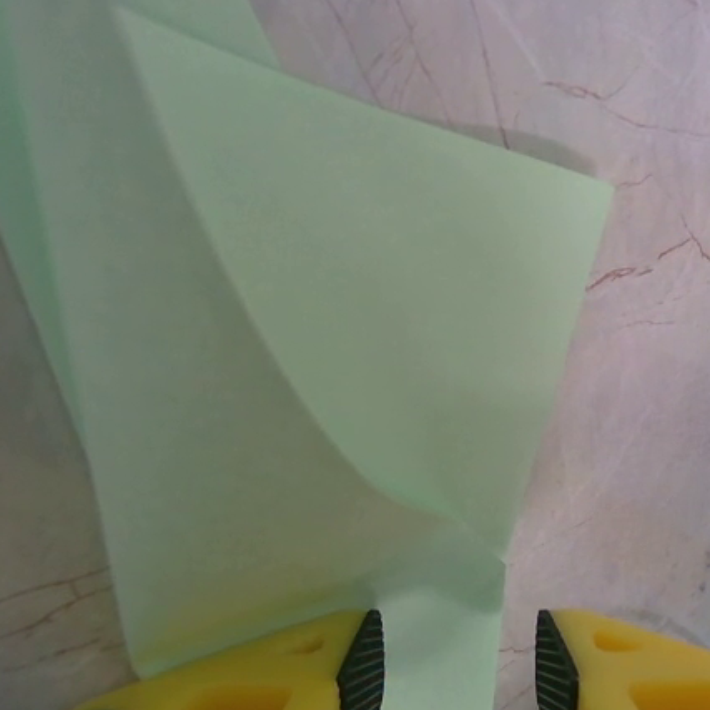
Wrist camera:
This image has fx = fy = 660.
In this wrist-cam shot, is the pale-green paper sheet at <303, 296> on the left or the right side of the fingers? left
